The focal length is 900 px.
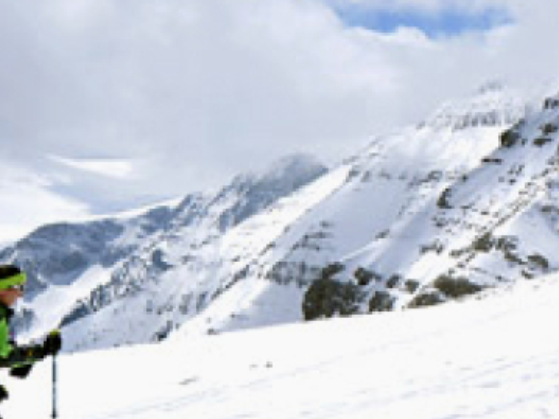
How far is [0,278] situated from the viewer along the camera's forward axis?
33.7 feet

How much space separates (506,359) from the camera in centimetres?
1623

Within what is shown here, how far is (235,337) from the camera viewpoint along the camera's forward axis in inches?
1046

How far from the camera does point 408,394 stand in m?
14.4

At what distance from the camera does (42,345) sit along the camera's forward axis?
10563 mm
